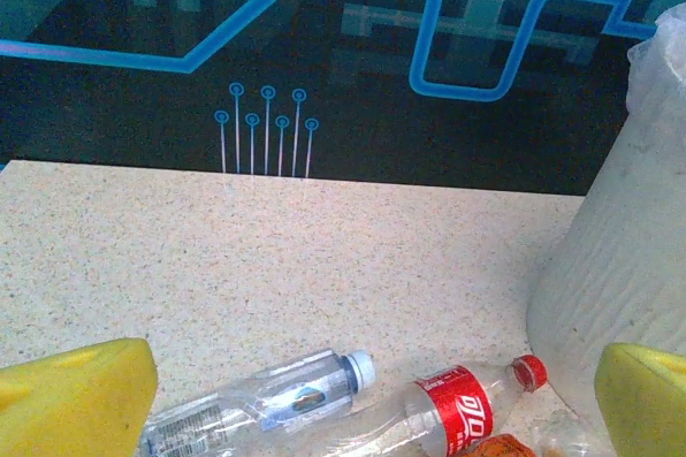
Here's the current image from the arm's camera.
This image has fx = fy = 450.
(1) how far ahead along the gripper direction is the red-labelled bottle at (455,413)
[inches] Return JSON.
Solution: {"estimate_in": 6.5}
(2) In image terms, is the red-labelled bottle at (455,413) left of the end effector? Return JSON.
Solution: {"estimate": false}
